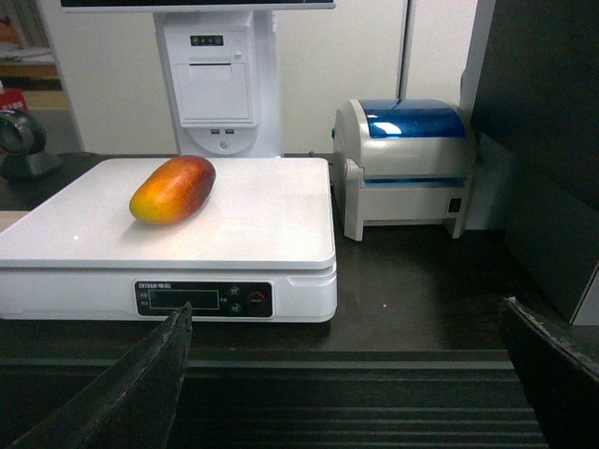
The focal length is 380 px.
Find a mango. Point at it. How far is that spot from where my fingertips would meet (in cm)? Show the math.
Where the fingertips would meet: at (340, 317), depth ≈ 10.1 cm
Mango: at (173, 190), depth ≈ 38.0 cm
Forward = object depth - fingertip depth = 38.0 - 10.1 = 27.9 cm
Right of the fingertips ≈ -14.3 cm
Down from the fingertips ≈ -6.5 cm
Straight-line distance = √(forward² + right² + down²) = √(27.9² + (-14.3)² + (-6.5)²) = 32.0 cm
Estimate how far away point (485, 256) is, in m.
0.500
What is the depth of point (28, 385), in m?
0.375
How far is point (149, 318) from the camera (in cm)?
37.1
